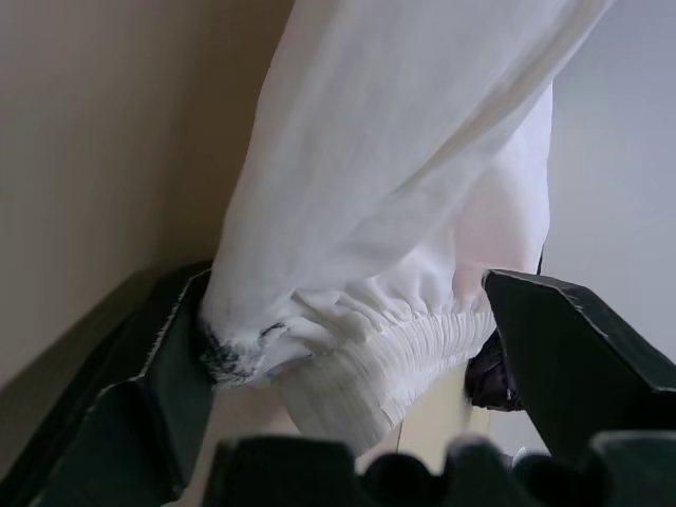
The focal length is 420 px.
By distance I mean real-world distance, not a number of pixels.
Prompt: How far is the spot at <562, 448> away from the spot at <48, 315>? Roughly is fine.
Response: 0.09 meters

Prompt: How far is the spot at <27, 358> away from the spot at <362, 406>? Roughly is fine.
Response: 0.06 meters

Prompt: How far is the spot at <311, 367> away from the spot at <570, 322>? Roughly is fine.
Response: 0.05 meters

Prompt: Range to the spot at <105, 212>? Roughly is fine.
Response: 0.07 meters

